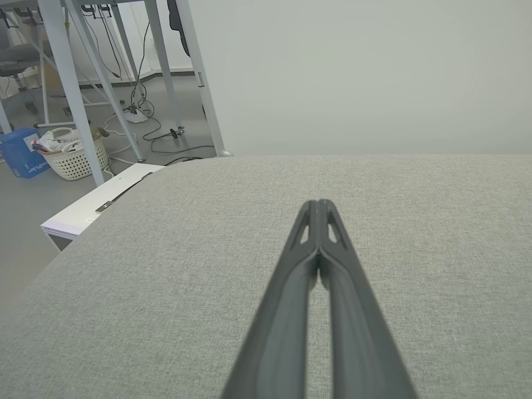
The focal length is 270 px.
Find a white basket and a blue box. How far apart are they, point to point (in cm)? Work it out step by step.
White basket: at (70, 165), depth ≈ 116.1 cm
Blue box: at (27, 164), depth ≈ 124.5 cm
Gap across the image ≈ 29.9 cm
Depth gap = 124.5 − 116.1 = 8.4 cm
Distance = √(gap across the image² + depth gap²) = √(29.9² + 8.4²) = 31.1 cm
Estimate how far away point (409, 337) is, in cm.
20.3
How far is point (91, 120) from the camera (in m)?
1.89
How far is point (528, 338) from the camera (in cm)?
19.5
